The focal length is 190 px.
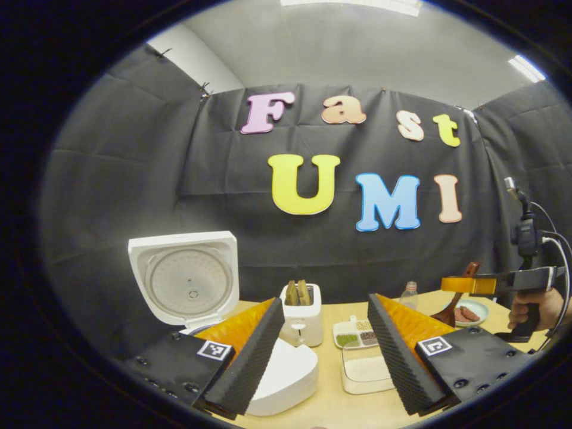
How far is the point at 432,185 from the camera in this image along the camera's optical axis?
2.597 ft

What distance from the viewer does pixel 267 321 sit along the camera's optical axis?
0.11m

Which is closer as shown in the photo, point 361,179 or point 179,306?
point 179,306

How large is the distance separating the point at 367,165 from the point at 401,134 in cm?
32.3

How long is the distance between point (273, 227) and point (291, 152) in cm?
44.4

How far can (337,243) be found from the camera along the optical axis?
0.90m

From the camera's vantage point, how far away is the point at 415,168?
0.82 m

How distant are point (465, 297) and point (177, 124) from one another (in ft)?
6.17

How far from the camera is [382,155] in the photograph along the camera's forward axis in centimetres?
86.1

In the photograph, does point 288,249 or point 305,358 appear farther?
point 288,249

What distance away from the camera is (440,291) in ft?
2.15

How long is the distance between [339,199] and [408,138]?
0.58m

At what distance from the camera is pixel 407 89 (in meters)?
1.59

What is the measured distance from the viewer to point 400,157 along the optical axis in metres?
0.84

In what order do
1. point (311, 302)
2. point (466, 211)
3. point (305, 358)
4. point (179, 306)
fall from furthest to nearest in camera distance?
1. point (466, 211)
2. point (311, 302)
3. point (179, 306)
4. point (305, 358)

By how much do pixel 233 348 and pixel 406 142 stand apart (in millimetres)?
1152

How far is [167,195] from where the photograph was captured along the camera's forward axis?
0.90 meters

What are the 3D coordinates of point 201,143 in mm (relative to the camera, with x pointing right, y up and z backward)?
(-533, 476, -1003)

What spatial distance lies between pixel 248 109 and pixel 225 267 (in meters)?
1.01

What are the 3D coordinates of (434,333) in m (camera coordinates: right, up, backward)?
(0.074, -0.073, -0.057)

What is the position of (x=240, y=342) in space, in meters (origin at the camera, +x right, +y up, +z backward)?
(-0.029, -0.078, -0.080)

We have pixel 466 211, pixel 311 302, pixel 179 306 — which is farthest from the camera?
pixel 466 211

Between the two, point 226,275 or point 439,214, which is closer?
point 226,275
